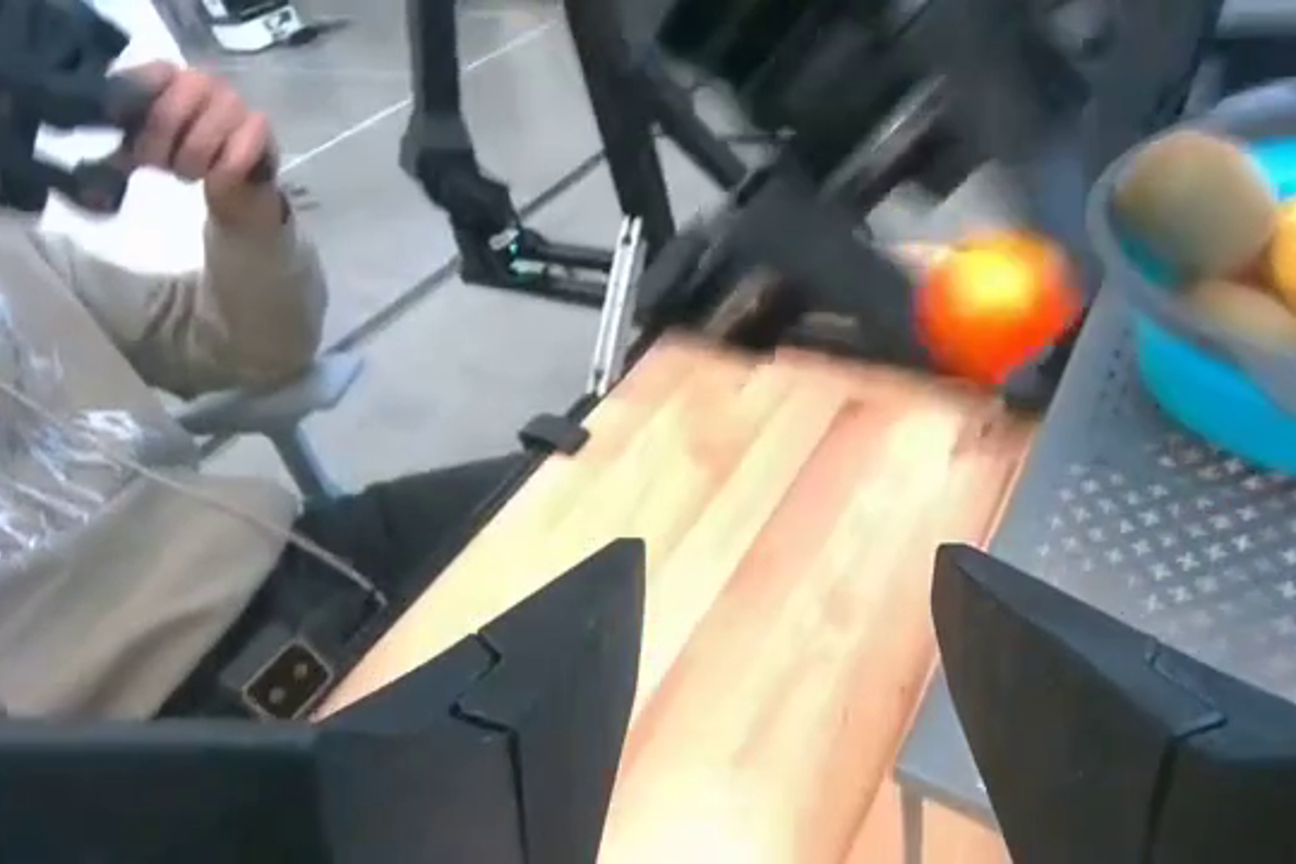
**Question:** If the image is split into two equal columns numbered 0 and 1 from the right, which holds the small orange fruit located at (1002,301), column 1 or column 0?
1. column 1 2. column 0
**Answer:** 2

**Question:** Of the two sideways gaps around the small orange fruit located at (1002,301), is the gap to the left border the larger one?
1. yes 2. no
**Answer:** 1

